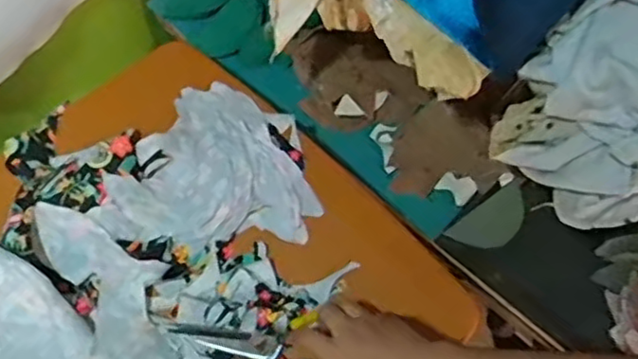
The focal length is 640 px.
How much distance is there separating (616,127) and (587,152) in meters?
0.03

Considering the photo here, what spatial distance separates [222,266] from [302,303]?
0.288 feet

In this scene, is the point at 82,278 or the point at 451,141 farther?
the point at 451,141

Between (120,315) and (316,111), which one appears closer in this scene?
(120,315)

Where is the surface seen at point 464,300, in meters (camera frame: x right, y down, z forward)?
(0.144, 0.121, 0.654)

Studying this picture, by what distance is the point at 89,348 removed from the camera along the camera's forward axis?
57.1 cm

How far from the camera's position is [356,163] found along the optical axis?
0.80 meters

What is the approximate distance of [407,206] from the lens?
789mm

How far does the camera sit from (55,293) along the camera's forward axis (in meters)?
0.58

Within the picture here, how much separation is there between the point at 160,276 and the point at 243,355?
4.27 inches

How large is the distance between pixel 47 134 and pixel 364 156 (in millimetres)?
370

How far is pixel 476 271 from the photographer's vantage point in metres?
0.76

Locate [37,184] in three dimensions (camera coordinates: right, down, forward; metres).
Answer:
(-0.292, 0.005, 0.654)

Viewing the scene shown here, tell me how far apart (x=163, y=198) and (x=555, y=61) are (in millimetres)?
389

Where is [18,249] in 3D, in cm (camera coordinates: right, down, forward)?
(-28.9, 6.7, 60.7)

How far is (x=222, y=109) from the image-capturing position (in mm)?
703

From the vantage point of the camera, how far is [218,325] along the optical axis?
608mm

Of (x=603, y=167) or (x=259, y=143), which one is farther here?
(x=259, y=143)

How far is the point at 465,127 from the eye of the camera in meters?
0.80

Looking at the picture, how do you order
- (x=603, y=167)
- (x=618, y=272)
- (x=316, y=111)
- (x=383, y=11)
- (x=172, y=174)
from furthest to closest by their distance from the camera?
(x=316, y=111)
(x=618, y=272)
(x=172, y=174)
(x=383, y=11)
(x=603, y=167)

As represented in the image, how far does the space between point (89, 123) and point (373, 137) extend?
0.34 metres

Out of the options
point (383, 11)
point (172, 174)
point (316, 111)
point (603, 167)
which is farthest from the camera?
point (316, 111)

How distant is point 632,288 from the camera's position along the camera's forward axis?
72.1cm
